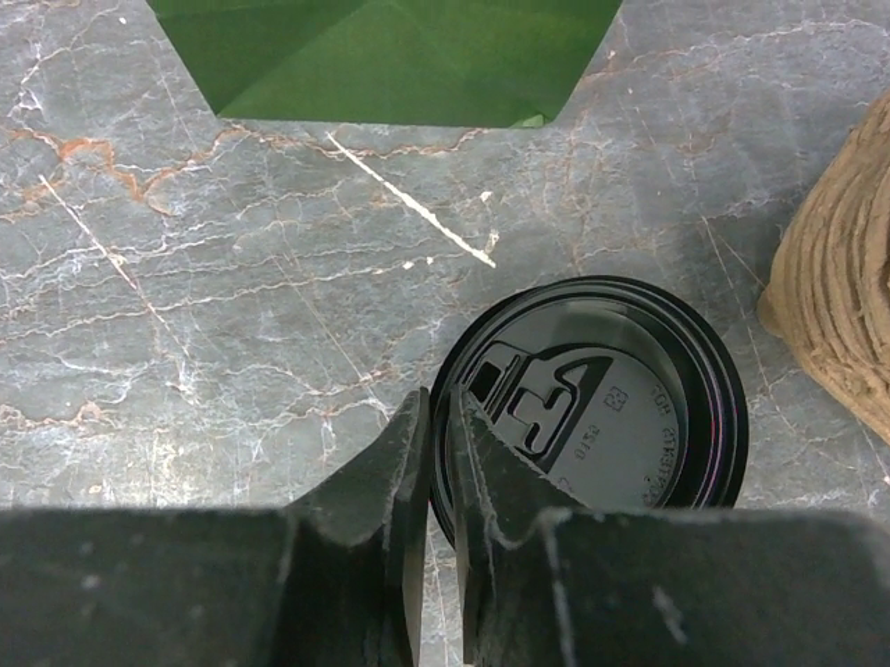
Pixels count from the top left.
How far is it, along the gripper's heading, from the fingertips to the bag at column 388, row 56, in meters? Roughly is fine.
Still 0.08 meters.
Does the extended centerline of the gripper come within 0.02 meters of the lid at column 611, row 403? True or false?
false
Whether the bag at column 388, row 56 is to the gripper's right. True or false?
false
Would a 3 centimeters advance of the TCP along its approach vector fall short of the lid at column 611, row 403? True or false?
false
